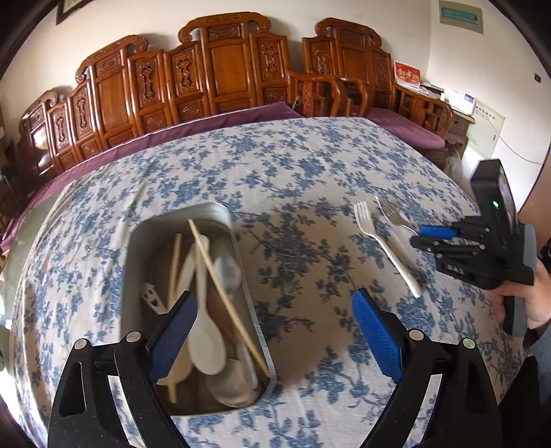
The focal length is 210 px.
### What's the range from the camera to pixel x=385, y=142? Report lengths in centimeters. Reply in plain English.
The scene depth at pixel x=385, y=142 is 48.4 centimetres.

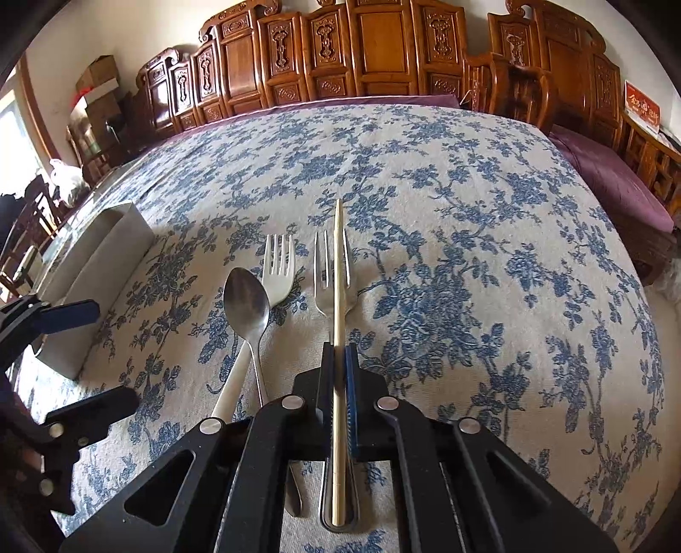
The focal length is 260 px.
### What's the range from the camera to pixel x=373, y=380? Report lengths in centimeters. Reply in plain English.
The scene depth at pixel x=373, y=380 is 9.4 centimetres.

